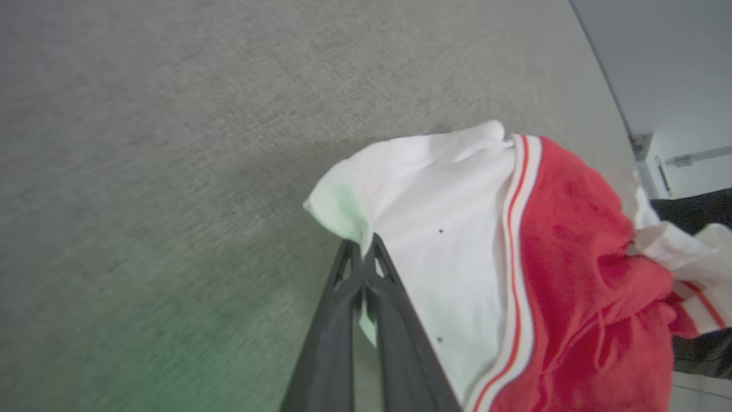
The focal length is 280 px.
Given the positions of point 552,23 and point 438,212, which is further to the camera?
point 552,23

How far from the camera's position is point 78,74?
9.3cm

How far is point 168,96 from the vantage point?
10.7 cm

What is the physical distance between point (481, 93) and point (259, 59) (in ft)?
0.545

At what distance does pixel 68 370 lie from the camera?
0.262ft

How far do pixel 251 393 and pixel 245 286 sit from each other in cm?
4.0

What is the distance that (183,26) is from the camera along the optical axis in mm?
114

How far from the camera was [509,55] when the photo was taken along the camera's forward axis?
0.251 m

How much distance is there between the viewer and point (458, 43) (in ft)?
0.693

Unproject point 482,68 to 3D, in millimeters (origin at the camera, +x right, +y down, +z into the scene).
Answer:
(96, -104, 223)

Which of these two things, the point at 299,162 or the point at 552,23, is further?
the point at 552,23

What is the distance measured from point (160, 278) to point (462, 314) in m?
0.132

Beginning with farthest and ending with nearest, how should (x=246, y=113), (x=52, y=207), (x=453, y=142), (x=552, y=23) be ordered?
(x=552, y=23) > (x=453, y=142) > (x=246, y=113) > (x=52, y=207)

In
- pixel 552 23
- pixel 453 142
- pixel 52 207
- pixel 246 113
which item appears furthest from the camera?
pixel 552 23

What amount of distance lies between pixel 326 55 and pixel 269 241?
0.325ft

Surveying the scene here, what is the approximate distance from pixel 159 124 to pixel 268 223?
5.5 cm

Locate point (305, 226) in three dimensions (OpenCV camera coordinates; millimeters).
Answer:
(-25, 13, 125)

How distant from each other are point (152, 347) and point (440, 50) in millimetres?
226

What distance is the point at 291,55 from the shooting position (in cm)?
13.6

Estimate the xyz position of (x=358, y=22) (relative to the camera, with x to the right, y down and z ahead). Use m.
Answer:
(-0.003, -0.102, 0.162)

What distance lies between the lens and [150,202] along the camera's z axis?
98 mm

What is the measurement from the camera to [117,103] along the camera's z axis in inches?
3.86

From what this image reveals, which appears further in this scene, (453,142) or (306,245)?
(453,142)
